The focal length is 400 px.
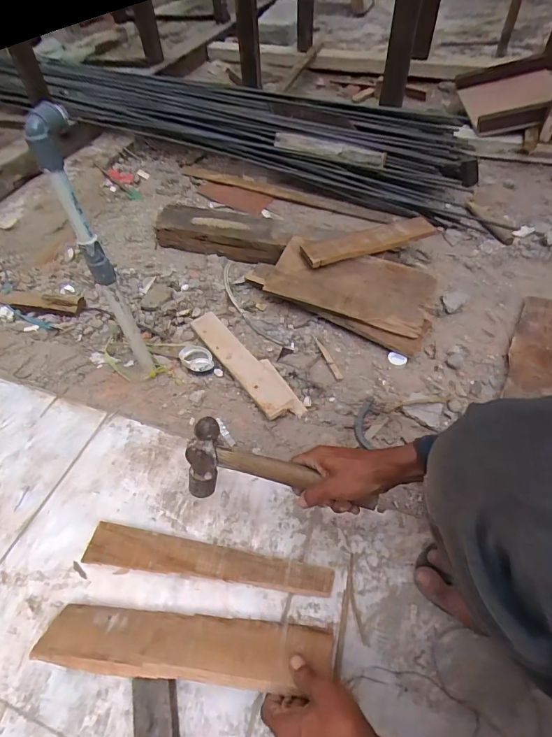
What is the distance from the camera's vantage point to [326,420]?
74.7 cm

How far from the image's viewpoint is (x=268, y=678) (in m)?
0.43

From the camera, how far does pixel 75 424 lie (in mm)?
708

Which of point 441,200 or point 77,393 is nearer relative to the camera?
point 77,393

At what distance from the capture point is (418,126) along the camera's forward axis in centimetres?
114.8

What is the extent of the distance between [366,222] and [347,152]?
0.20 metres

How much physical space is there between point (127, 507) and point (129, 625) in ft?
0.54

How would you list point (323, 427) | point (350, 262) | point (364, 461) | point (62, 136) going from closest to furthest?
point (364, 461) → point (323, 427) → point (350, 262) → point (62, 136)

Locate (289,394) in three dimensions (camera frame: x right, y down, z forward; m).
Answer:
(0.026, 0.051, 0.768)

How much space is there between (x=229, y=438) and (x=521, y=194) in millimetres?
1132

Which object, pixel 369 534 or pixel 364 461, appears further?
pixel 369 534

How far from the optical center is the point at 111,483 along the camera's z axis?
2.078ft

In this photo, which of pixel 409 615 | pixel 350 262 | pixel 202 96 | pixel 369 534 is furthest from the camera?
pixel 202 96

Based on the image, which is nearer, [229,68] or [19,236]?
[19,236]

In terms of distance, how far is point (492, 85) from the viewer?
137.1 centimetres

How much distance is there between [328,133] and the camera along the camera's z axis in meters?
1.24

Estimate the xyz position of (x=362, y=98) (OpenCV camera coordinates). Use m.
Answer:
(0.336, -1.050, 1.545)

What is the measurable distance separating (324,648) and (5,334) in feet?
2.98

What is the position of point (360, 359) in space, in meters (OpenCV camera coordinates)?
(0.183, -0.020, 0.853)

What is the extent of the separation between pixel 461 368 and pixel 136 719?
29.68 inches

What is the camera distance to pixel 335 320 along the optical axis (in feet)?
2.92

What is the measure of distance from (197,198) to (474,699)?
134.0 cm

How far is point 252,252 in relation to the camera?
1047mm
